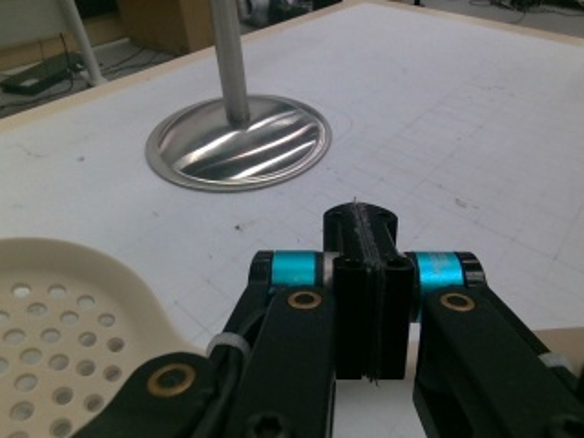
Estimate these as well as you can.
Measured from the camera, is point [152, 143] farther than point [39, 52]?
no
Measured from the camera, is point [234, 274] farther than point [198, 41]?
no
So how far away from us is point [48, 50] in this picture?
approx. 7.1 feet
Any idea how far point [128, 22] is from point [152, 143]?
approx. 7.8 feet
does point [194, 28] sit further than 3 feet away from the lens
yes
